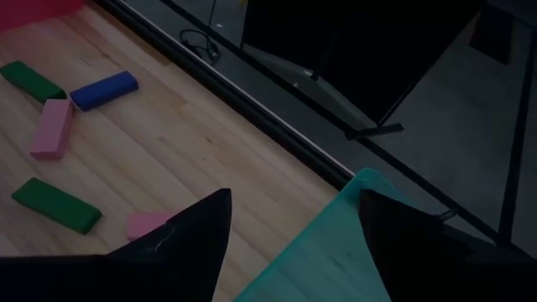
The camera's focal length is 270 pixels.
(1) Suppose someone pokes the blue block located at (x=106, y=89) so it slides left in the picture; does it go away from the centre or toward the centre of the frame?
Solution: away from the centre
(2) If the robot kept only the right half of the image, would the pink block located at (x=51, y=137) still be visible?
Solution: no
